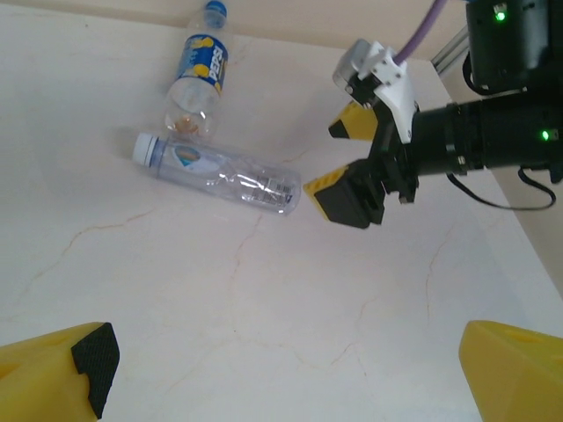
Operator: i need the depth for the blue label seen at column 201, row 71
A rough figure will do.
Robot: 39 centimeters
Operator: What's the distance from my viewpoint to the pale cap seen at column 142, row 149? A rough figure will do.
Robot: 35 centimeters
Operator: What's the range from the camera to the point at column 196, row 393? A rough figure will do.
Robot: 31 centimeters
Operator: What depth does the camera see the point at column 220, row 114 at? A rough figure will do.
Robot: 46 centimeters
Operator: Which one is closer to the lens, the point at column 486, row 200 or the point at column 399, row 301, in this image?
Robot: the point at column 399, row 301
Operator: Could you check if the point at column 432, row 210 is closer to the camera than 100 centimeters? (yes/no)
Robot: yes
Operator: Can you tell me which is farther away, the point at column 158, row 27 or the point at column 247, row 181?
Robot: the point at column 158, row 27
